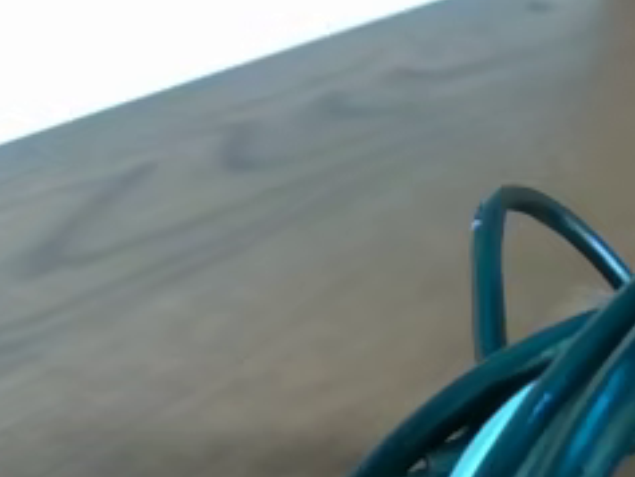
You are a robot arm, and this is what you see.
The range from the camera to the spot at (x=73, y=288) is 45.5 centimetres.
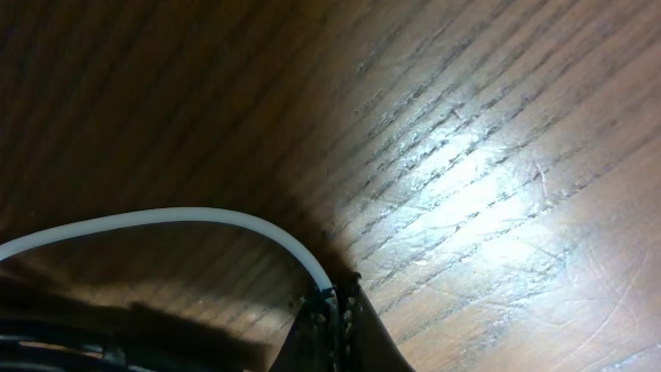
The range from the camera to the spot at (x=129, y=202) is 7.8 centimetres.
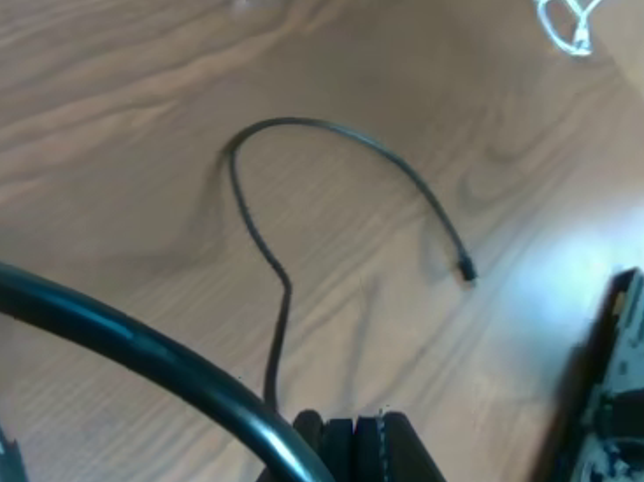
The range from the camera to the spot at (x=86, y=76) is 36.0 centimetres.
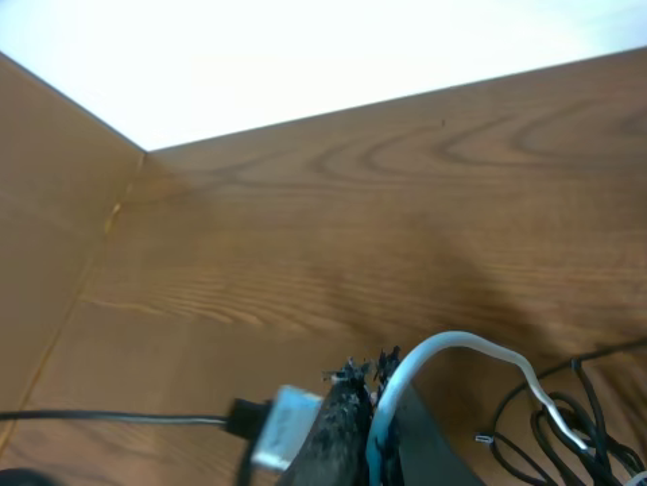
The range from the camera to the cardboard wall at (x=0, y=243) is 80.4 centimetres.
